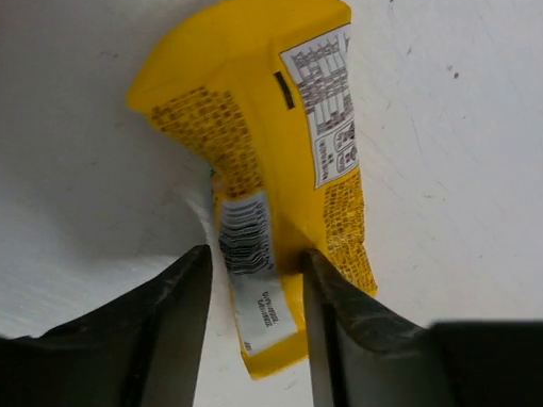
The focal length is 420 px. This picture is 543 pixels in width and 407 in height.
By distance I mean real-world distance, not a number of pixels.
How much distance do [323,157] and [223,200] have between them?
0.032 metres

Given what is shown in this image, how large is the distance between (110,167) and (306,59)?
6.6cm

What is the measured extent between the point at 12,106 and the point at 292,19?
7.7 centimetres

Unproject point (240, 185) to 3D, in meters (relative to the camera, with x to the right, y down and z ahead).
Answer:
(-0.009, -0.005, 0.117)

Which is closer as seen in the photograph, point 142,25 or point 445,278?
point 142,25

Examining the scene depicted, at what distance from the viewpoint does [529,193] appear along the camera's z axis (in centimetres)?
20.8

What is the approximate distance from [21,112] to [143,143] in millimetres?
33

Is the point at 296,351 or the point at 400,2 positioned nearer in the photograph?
the point at 400,2

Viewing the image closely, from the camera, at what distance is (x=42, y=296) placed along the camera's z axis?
0.457 feet

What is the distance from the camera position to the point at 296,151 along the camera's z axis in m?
0.118

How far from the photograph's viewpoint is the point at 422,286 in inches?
8.38

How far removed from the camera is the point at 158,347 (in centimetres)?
8.0

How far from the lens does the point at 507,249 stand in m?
0.225

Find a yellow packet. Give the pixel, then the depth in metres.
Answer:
[257, 163], 0.115 metres

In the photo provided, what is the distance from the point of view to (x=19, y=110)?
0.110m

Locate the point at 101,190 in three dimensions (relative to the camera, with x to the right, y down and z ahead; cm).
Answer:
(-5.2, -0.4, 12.9)

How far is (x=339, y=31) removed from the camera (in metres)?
0.114
